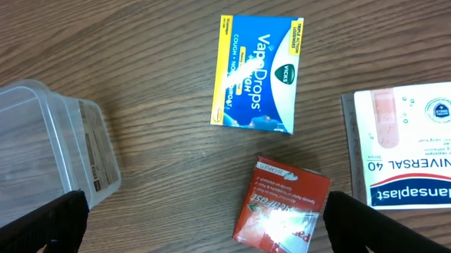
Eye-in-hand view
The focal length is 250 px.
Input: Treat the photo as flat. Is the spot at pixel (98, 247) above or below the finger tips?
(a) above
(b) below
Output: b
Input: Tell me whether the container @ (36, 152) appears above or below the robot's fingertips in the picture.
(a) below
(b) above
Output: b
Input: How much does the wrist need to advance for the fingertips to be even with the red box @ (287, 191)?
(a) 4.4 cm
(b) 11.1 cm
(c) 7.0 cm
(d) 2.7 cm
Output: b
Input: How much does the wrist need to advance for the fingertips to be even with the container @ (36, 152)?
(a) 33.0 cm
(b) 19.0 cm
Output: b
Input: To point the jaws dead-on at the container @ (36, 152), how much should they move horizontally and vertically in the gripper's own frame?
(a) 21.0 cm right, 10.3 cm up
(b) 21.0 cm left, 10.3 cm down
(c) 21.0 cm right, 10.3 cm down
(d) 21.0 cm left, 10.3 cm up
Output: b
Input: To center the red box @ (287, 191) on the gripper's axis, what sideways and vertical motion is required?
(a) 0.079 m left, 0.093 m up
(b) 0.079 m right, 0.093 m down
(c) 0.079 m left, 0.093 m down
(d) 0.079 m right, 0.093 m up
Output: b
